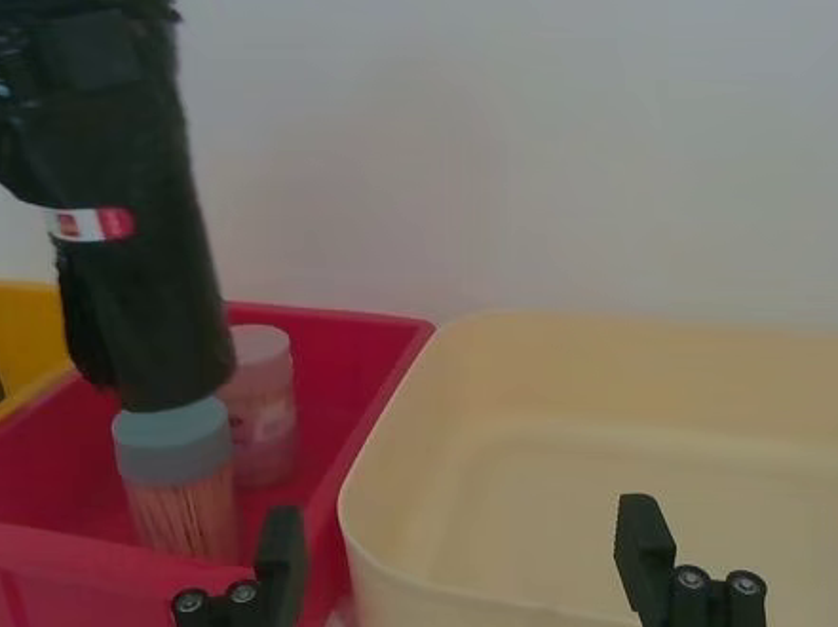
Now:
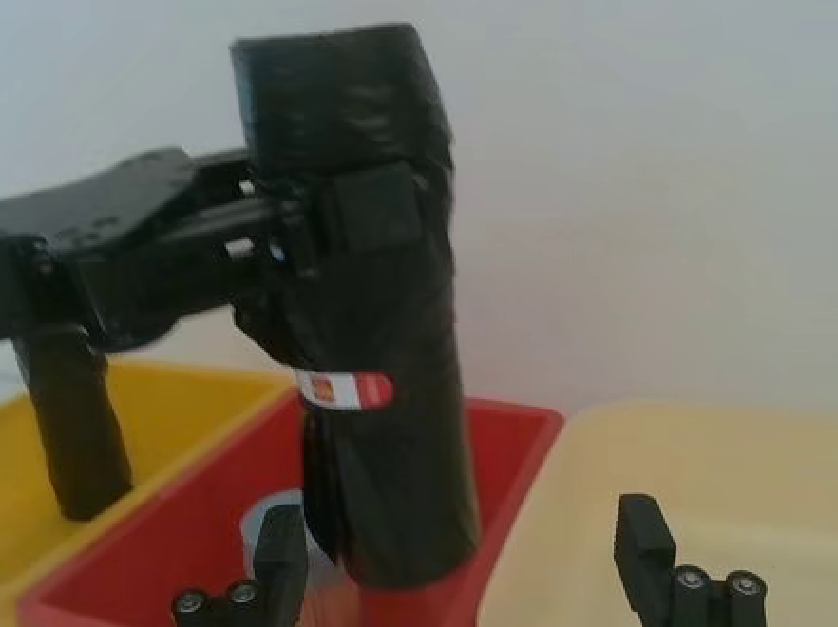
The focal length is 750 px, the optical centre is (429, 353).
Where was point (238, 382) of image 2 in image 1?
hidden
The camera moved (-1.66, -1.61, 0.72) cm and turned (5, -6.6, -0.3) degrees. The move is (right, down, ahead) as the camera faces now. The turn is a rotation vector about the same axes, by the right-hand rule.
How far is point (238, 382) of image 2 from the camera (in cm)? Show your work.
Match in image 1: hidden, so can't triangulate
Depth by eye: about 48.7 cm
